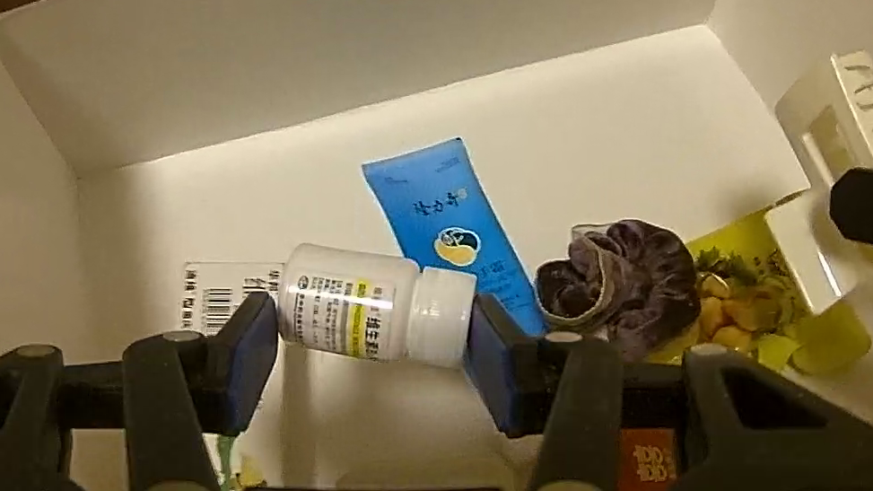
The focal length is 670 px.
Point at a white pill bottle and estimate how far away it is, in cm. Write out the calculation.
Location: (376, 315)
Edge pixels: (367, 358), (382, 255)
Size in pixels = √((382 − 367)² + (358 − 255)²) = 104 px
Physical size ≈ 2.5 cm
Distance from the camera = focal length × physical size ÷ size in pixels = 670 × 2.5 ÷ 104 = 16.1 cm
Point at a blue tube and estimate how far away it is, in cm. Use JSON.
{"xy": [439, 221], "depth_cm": 26.6}
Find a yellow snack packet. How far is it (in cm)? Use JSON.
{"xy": [744, 293], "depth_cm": 23.4}
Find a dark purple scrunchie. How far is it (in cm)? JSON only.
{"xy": [618, 279], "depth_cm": 22.2}
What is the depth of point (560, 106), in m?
0.305
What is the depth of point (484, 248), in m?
0.258
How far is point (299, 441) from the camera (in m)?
0.218
